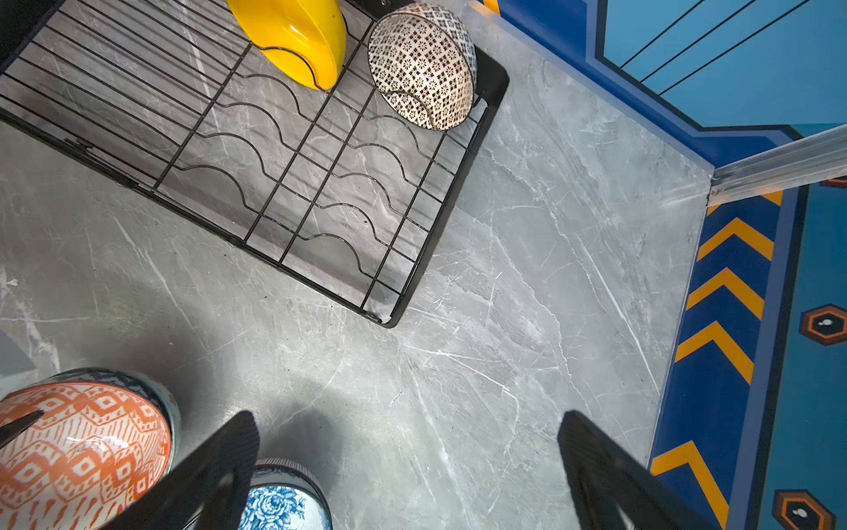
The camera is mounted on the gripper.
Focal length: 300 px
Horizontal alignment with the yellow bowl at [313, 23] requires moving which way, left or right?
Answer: left
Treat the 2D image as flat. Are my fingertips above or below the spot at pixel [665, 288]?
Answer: below
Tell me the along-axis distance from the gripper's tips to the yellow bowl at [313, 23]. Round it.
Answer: approximately 23cm
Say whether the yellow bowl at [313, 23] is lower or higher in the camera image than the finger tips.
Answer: higher
